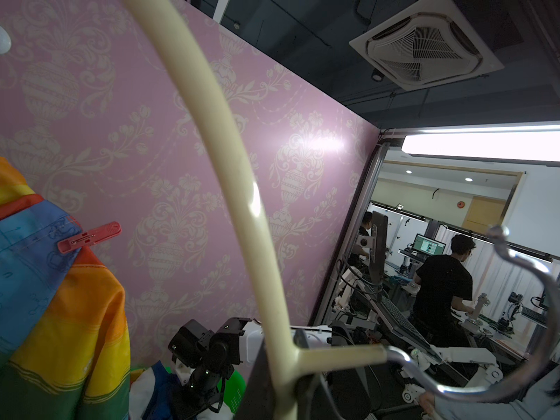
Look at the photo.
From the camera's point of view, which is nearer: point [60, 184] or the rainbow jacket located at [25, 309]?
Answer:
rainbow jacket located at [25, 309]
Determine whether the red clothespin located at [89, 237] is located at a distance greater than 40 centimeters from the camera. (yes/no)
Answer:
No
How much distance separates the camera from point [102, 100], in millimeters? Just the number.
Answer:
485
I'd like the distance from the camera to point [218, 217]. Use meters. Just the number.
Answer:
0.639
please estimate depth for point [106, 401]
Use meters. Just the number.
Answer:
0.269
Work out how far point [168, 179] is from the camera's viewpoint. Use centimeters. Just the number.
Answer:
56.8
